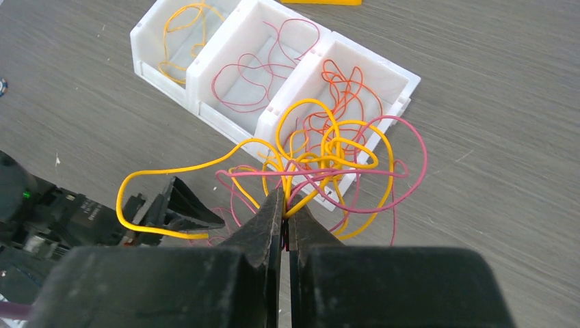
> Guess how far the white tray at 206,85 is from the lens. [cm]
39.7
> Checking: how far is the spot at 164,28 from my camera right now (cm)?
43.1
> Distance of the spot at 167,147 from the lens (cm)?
45.1
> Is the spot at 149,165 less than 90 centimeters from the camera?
yep
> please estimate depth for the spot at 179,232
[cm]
27.4
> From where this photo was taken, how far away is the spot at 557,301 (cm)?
33.3
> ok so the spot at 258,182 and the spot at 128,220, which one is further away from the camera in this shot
spot at 258,182
